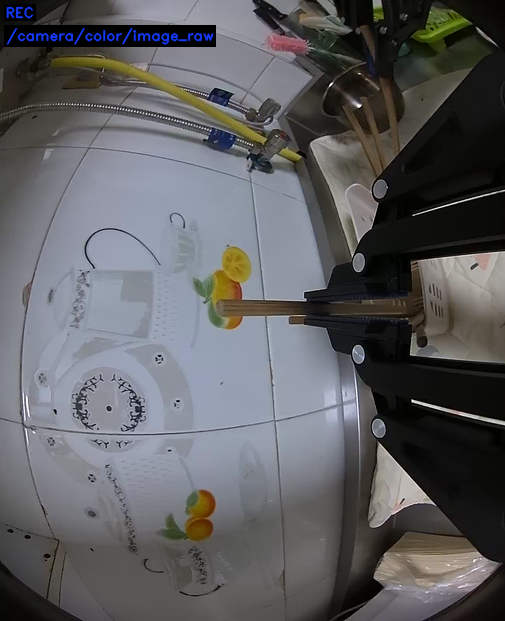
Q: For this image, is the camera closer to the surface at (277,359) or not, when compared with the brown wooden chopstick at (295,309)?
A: No.
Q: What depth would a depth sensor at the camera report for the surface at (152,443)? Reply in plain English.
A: I'd say 16.9 centimetres.
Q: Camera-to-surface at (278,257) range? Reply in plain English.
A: Close to 30.9 centimetres.
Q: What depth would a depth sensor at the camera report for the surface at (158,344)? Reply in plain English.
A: 20.1 centimetres.
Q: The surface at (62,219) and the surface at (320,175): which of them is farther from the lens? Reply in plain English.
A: The surface at (320,175) sits farther back.
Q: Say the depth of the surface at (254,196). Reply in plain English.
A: Roughly 32.5 centimetres from the viewpoint.
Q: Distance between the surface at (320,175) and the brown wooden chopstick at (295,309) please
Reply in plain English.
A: About 41.0 centimetres, straight-line.
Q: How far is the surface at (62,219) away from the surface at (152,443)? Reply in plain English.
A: roughly 23.8 centimetres
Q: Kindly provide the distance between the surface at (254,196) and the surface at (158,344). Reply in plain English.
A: 24.8 centimetres
